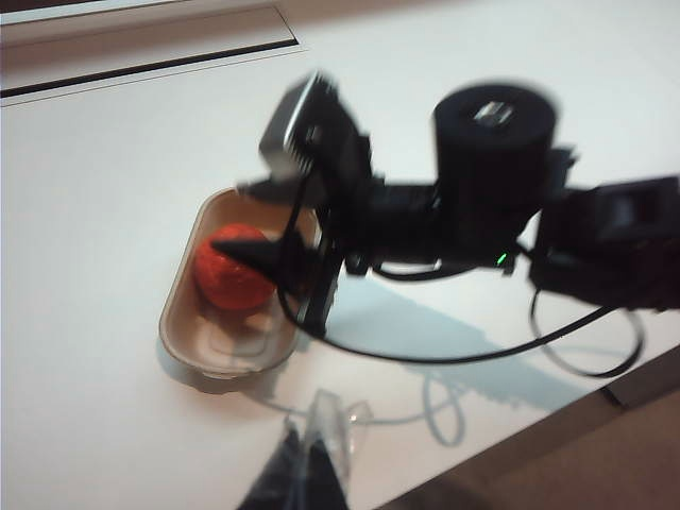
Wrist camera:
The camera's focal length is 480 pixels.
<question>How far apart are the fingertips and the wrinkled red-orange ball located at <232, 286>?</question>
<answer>324 mm</answer>
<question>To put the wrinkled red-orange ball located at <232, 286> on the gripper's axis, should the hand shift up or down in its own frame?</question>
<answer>down</answer>
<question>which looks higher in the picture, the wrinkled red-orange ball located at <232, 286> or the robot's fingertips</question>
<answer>the wrinkled red-orange ball located at <232, 286></answer>
